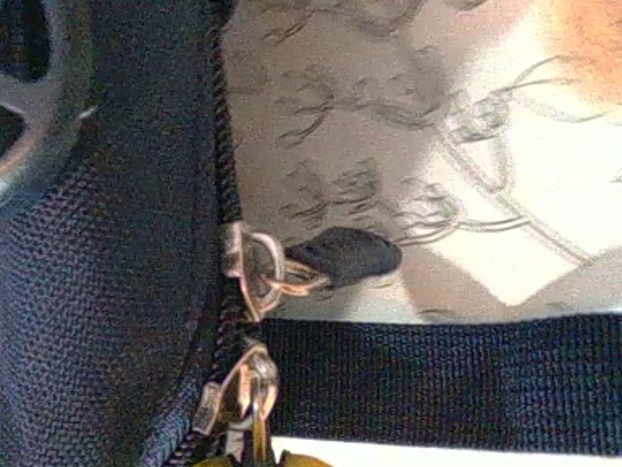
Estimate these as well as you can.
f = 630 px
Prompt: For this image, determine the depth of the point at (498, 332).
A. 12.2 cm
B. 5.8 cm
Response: A.

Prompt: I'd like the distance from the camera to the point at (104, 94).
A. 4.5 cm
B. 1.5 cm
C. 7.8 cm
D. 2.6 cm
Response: C.

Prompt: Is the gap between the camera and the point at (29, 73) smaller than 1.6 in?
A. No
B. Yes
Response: A.

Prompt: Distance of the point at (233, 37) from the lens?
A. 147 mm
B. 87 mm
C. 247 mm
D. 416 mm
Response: A.

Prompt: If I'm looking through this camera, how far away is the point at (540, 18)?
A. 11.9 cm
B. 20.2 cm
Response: A.

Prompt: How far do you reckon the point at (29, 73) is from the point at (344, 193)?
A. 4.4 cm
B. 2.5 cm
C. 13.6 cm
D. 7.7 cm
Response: D.

